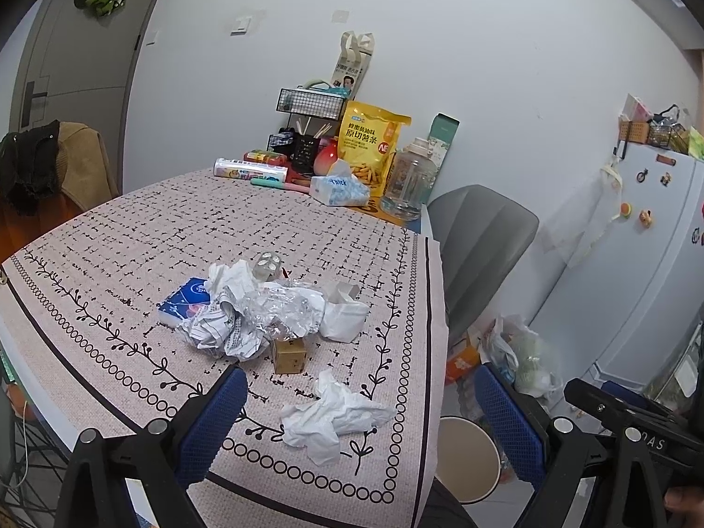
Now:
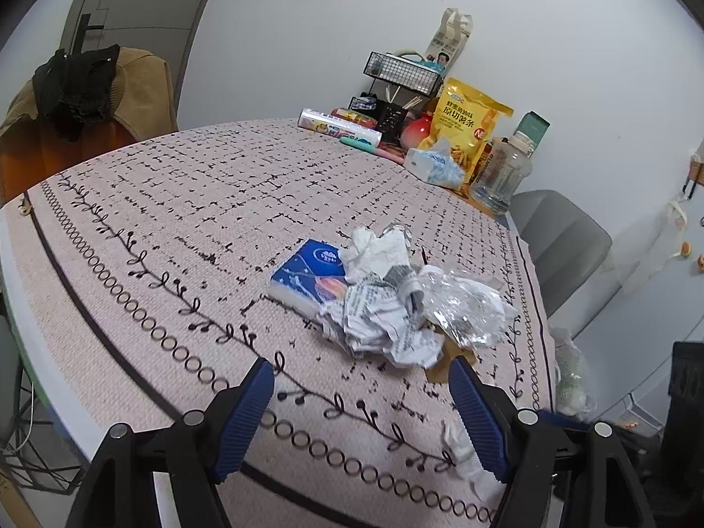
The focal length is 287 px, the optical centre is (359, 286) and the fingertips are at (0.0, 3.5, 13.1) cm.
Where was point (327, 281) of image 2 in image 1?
[197, 306]
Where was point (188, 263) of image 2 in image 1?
[113, 307]
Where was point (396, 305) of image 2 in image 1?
[220, 314]
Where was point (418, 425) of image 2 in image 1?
[260, 405]
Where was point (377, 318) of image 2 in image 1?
[206, 324]
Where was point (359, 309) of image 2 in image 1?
[198, 321]
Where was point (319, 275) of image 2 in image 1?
[192, 303]
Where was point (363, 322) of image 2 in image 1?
[201, 329]
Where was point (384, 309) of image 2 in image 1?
[209, 318]
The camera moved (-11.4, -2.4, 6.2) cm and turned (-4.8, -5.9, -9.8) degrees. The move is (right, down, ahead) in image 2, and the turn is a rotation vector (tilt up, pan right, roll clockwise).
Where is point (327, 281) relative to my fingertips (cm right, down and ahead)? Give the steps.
Match in image 1: (197, 306)
Lens distortion: too large to triangulate
Depth by eye ≈ 21.3 cm
Right of the camera = (x − centre x) × depth ÷ focal length = (327 − 359) × 21.3 ÷ 287 = -2.4 cm
Down from the camera = (y − centre y) × depth ÷ focal length = (281 − 286) × 21.3 ÷ 287 = -0.4 cm
From the fingertips = (right, down, depth) − fingertips = (-2.4, -0.4, 21.3) − (0.0, 3.5, 13.1) = (-2.4, -3.9, 8.2) cm
Between the fingers? no
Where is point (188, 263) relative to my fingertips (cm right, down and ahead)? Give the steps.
Match in image 1: (113, 307)
Lens distortion: too large to triangulate
Depth by eye ≈ 19.7 cm
Right of the camera ≈ -13.4 cm
Down from the camera ≈ -1.9 cm
From the fingertips = (right, down, depth) − fingertips = (-13.4, -1.9, 19.7) − (0.0, 3.5, 13.1) = (-13.4, -5.4, 6.6) cm
Between the fingers? no
